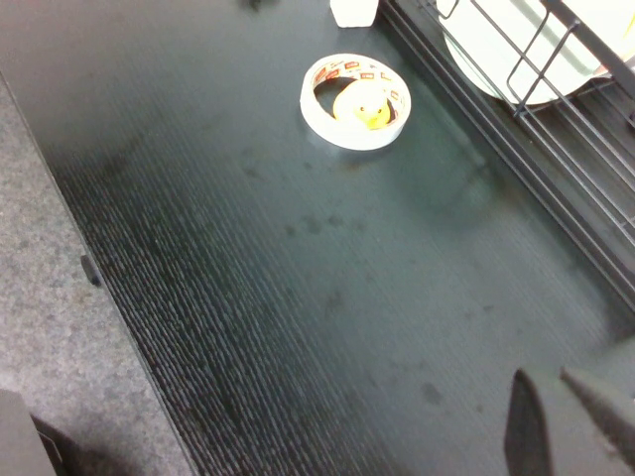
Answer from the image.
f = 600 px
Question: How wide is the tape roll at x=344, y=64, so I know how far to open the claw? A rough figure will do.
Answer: I'd say 9 cm.

